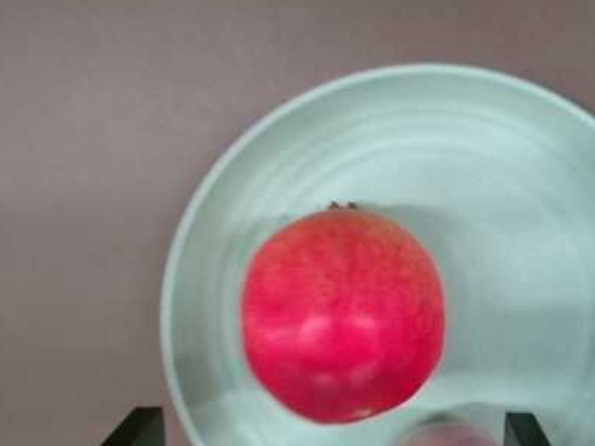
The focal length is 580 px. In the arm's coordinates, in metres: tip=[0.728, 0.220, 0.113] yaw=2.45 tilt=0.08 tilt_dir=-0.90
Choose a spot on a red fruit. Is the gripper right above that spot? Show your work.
Red fruit: at (342, 312)
Spot straight below the gripper: (355, 371)
Offset right in the picture ≈ -0.004 m
Offset up in the picture ≈ 0.021 m
Picture right, in the arm's axes = (cos(yaw), sin(yaw)) = (cos(2.45), sin(2.45)) = (-0.770, 0.638)
Picture up, in the arm's axes = (-sin(yaw), cos(yaw)) = (-0.638, -0.770)
Move = offset right × picture right + offset up × picture up = -0.004 × (-0.770, 0.638) + 0.021 × (-0.638, -0.770) = (-0.010, -0.019) m
Target = tip + move = (0.728, 0.220) + (-0.010, -0.019) = (0.718, 0.201) m
Length of the move = √((-0.010)² + (-0.019)²) = 0.021 m
Lined up (within 0.02 m)? 0.021 ≥ 0.02, so no
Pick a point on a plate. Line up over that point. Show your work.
Plate: at (553, 255)
Spot straight below the gripper: (355, 371)
Offset right in the picture ≈ 0.084 m
Offset up in the picture ≈ 0.028 m
Picture right, in the arm's axes = (cos(yaw), sin(yaw)) = (cos(2.45), sin(2.45)) = (-0.770, 0.638)
Picture up, in the arm's axes = (-sin(yaw), cos(yaw)) = (-0.638, -0.770)
Move = offset right × picture right + offset up × picture up = 0.084 × (-0.770, 0.638) + 0.028 × (-0.638, -0.770) = (-0.083, 0.032) m
Target = tip + move = (0.728, 0.220) + (-0.083, 0.032) = (0.645, 0.252) m
Length of the move = √((-0.083)² + 0.032²) = 0.089 m
Lined up before the move (within 0.02 m)? 0.089 ≥ 0.02, so no
